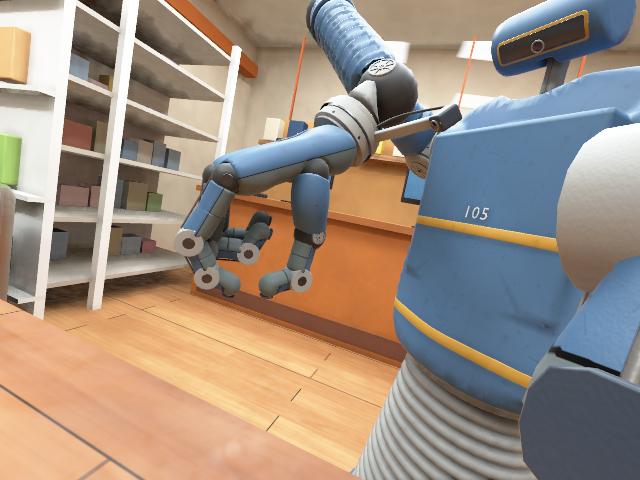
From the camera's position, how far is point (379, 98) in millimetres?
373

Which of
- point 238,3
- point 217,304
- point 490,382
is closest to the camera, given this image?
point 490,382

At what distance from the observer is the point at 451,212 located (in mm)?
669

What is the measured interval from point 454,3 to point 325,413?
3.95 metres

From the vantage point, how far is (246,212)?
256.5cm

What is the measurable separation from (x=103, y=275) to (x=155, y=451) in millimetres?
2295

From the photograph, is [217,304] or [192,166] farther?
[192,166]

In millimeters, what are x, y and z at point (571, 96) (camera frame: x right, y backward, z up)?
(448, -539, 256)

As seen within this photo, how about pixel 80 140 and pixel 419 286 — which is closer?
pixel 419 286

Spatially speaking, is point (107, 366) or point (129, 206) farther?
point (129, 206)

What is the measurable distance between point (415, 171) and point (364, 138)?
0.60 metres

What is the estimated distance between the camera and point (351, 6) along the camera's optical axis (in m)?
0.53

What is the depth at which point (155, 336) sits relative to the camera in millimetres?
1942

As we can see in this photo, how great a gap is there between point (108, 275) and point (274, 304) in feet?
4.05

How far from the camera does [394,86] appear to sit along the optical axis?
1.202ft

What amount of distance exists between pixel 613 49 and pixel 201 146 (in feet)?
16.61

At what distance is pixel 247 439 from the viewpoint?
0.33 meters

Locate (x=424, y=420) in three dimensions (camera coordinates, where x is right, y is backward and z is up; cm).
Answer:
(21.7, -62.7, -37.4)

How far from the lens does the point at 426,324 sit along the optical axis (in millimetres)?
639

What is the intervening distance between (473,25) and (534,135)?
12.766ft

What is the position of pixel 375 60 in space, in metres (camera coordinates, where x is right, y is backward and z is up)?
(0.071, -0.389, 0.231)

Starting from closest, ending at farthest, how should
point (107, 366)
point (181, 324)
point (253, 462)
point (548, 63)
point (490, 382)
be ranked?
point (253, 462) < point (107, 366) < point (490, 382) < point (548, 63) < point (181, 324)

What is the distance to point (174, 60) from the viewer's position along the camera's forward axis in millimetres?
3118
